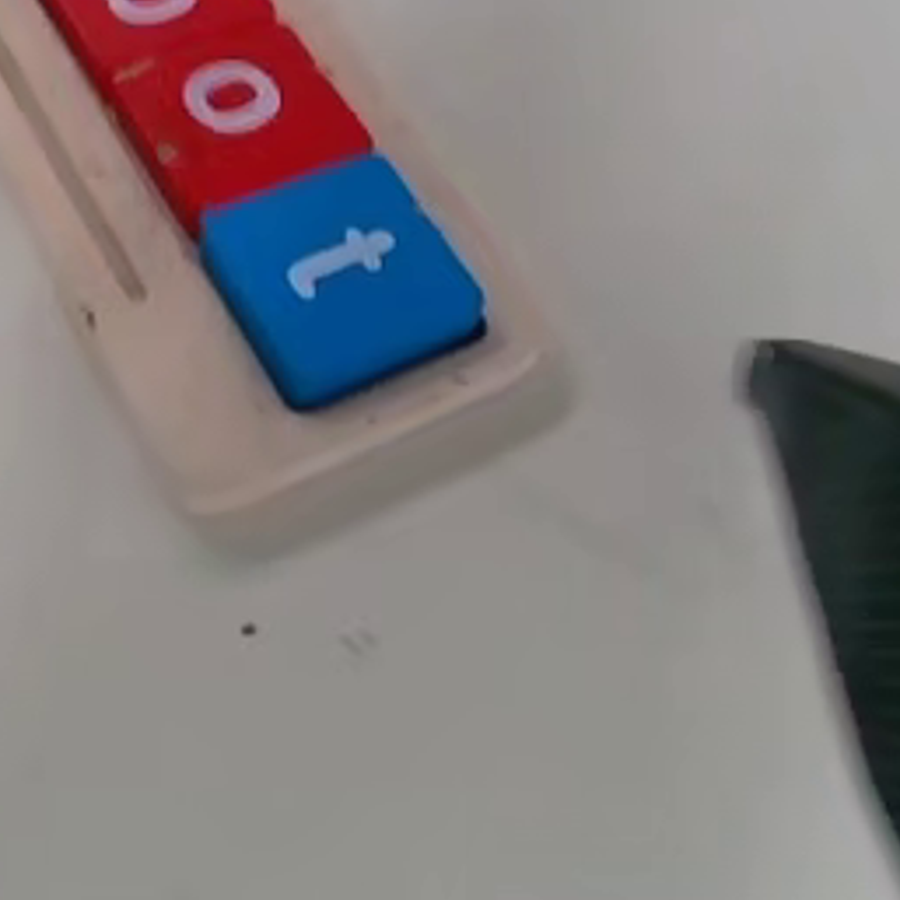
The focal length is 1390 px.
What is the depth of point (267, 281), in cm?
19.1
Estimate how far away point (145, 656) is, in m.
0.171
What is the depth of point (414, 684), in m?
0.169
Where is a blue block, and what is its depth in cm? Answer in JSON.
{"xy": [344, 288], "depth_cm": 19.1}
